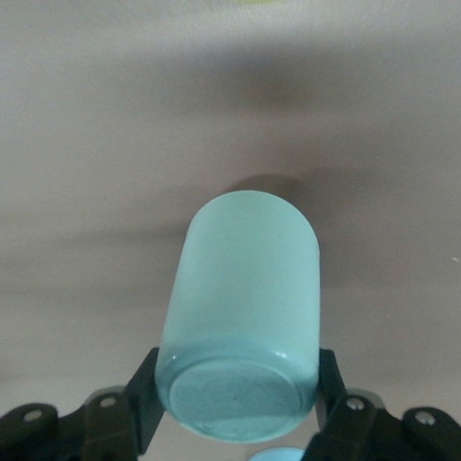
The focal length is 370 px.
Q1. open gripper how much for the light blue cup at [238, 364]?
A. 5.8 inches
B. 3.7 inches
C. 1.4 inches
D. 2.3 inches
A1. D

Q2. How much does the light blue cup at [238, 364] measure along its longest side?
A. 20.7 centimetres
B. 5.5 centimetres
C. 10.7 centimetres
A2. C

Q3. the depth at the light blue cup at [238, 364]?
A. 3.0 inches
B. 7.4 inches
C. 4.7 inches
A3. C

